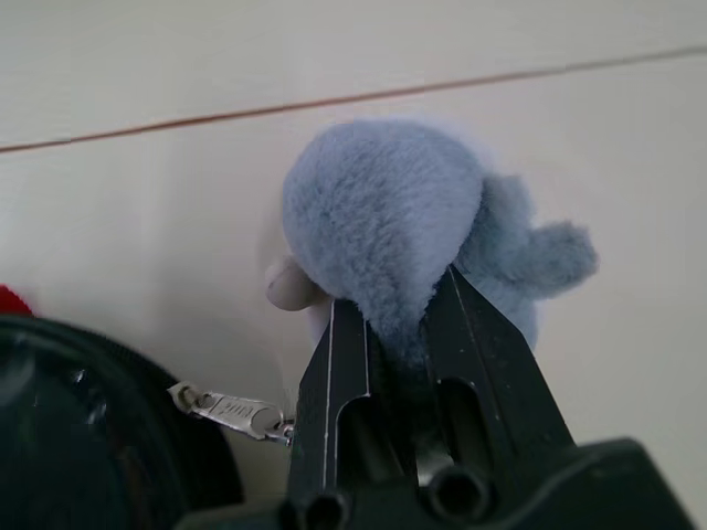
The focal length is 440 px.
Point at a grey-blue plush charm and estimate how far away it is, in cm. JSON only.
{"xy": [388, 220], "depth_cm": 7.3}
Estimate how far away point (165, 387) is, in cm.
10.5
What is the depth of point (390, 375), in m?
0.07
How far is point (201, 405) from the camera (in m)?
0.10
